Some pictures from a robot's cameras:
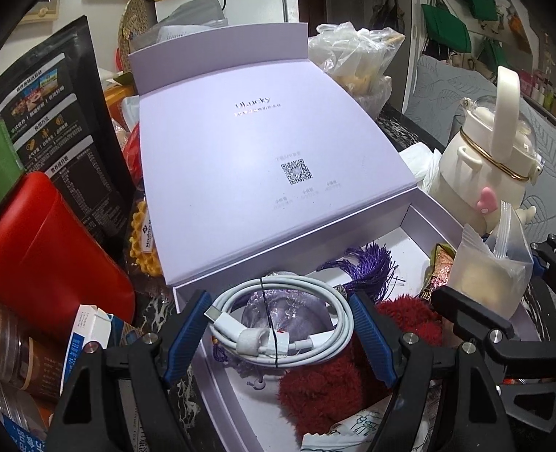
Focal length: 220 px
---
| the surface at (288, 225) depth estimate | 5.8 inches |
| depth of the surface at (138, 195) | 7.9 inches |
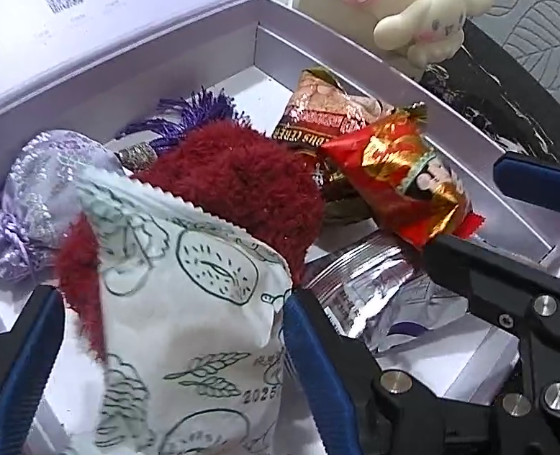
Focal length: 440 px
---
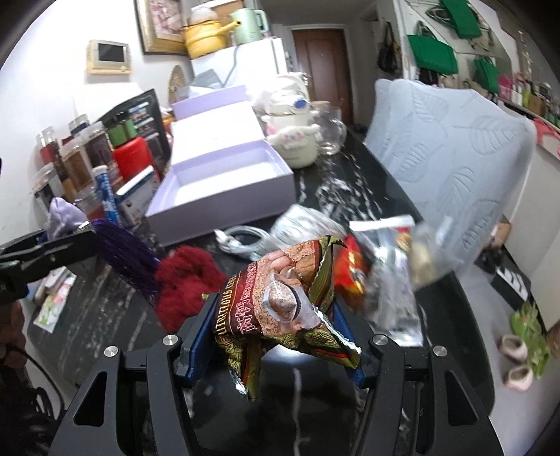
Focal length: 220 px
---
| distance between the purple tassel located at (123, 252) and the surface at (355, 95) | 161.0 inches |
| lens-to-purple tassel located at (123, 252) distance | 5.3 inches |
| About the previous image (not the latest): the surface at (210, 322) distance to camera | 4.0 inches |
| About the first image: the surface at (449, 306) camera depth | 3.4 inches |
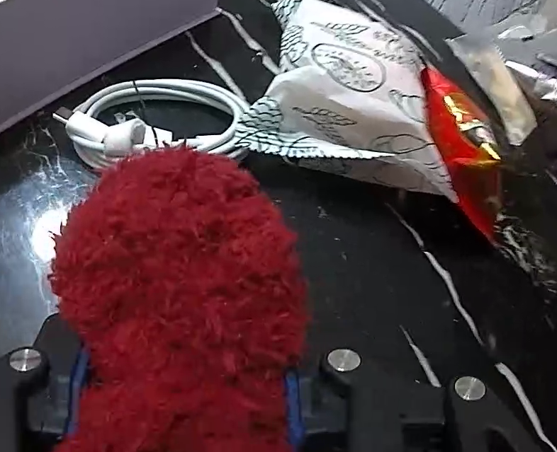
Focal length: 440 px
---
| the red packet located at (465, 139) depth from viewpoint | 6.4 inches |
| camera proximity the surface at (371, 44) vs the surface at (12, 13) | The surface at (12, 13) |
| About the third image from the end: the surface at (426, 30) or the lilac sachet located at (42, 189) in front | The lilac sachet located at (42, 189) |
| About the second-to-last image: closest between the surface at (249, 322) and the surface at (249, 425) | The surface at (249, 322) |
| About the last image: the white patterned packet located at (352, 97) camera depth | 5.7 inches |
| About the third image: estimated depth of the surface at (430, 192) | 14.0 inches |
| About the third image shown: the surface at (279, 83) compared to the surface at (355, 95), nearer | The surface at (279, 83) |
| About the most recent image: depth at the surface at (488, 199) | 6.5 inches |
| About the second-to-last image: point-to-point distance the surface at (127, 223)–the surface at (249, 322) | 16.7 inches |
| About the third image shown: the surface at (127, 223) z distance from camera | 14.8 inches |
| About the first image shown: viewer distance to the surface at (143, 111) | 6.9 inches |
